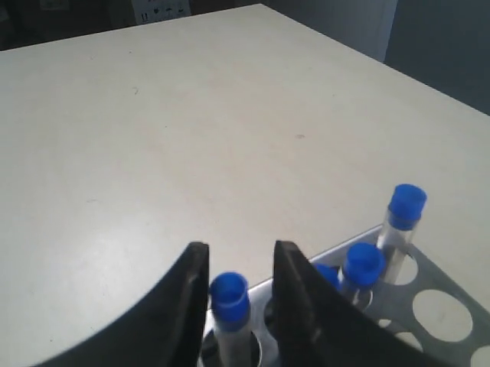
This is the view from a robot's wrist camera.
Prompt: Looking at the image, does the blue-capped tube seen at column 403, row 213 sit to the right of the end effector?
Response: yes

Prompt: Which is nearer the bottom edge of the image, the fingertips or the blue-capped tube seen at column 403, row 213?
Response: the fingertips

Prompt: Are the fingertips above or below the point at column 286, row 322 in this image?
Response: above

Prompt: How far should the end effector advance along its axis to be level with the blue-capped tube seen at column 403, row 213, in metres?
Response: ~0.028 metres

